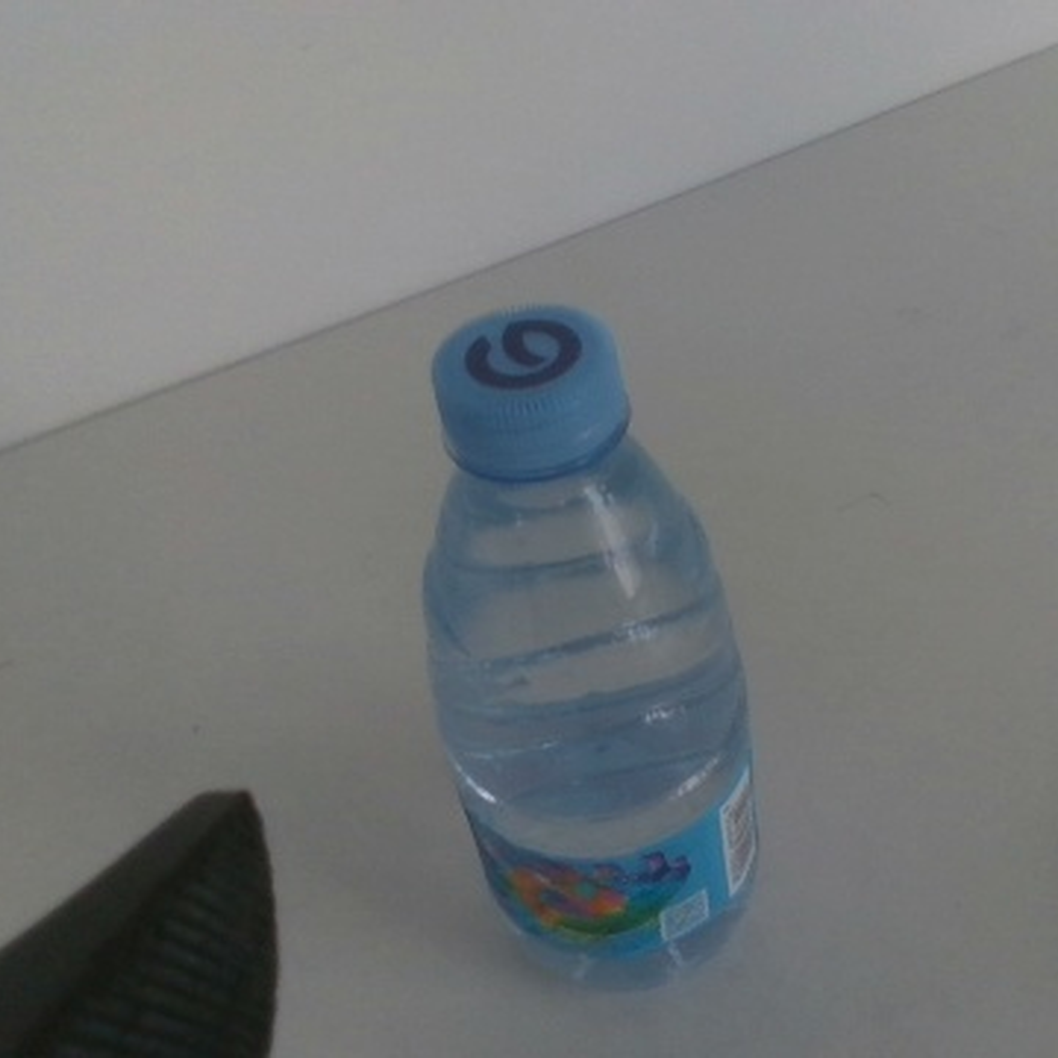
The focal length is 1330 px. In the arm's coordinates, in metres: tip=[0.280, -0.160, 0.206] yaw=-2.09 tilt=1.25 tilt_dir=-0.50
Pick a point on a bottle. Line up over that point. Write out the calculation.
Bottle: pixel (592, 677)
Spot straight below the gripper: below the picture
Error right in the picture ≈ -0.017 m
Error up in the picture ≈ 0.104 m
Picture right, in the arm's axes = (cos(yaw), sin(yaw)) = (cos(-2.09), sin(-2.09)) = (-0.496, -0.868)
Picture up, in the arm's axes = (-sin(yaw), cos(yaw)) = (0.868, -0.496)
Move = error right · picture right + error up · picture up = -0.017 · (-0.496, -0.868) + 0.104 · (0.868, -0.496) = (0.099, -0.037) m
Goal = tip + move = (0.280, -0.160) + (0.099, -0.037) = (0.379, -0.197) m
Distance to move = √(0.099² + (-0.037)²) = 0.106 m
Lined up before the move (within 0.02 m)? 0.106 ≥ 0.02, so no
